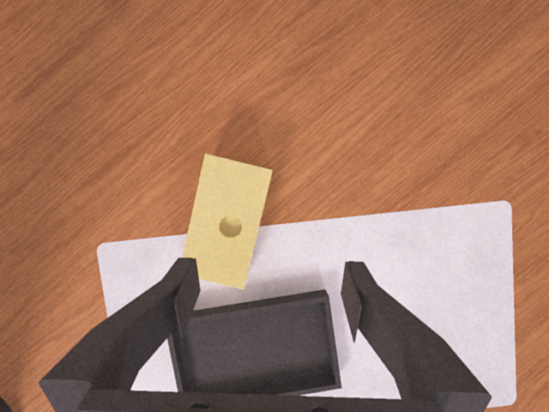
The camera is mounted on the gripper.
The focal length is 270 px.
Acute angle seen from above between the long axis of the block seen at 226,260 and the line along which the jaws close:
77 deg
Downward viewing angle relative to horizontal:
85 deg
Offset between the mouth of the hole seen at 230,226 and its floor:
6 millimetres
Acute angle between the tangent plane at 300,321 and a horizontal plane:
0 deg
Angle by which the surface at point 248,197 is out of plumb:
90 deg
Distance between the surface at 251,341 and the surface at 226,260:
89 millimetres
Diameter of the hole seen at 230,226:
18 millimetres
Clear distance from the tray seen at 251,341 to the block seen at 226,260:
23 millimetres
